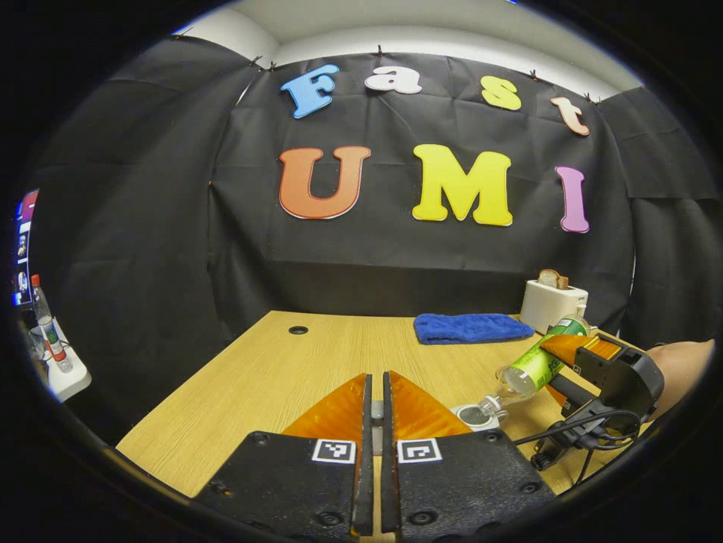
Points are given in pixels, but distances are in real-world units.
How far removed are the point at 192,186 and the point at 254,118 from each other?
0.404 m

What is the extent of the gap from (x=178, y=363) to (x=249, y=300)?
1.210 feet

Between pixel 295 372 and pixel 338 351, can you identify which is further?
pixel 338 351

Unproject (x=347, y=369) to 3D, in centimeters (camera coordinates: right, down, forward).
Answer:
(-2.8, 21.1, 42.6)

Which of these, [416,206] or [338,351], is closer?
[338,351]

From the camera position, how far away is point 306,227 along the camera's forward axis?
28.47 inches

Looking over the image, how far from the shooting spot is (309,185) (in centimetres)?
72.8

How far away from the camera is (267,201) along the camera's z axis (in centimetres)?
72.6

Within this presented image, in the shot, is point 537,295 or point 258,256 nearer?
point 537,295

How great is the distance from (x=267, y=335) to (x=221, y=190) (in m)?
0.574

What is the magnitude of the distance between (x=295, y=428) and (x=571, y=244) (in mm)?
979

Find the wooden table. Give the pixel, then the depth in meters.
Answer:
(255,377), 0.362 meters

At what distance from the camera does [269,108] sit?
714 millimetres

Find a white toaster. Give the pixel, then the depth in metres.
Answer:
(553, 302), 0.494 metres

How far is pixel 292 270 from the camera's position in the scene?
0.730 metres

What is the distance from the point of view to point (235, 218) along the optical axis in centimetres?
71.0

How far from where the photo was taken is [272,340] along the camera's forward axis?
52.7cm

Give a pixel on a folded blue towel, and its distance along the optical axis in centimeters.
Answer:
[470, 328], 56.7 centimeters

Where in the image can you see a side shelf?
[71,381]

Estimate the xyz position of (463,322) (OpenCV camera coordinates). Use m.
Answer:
(0.278, 0.158, 0.604)

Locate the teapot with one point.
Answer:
(474, 416)

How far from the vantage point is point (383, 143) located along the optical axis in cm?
70.8
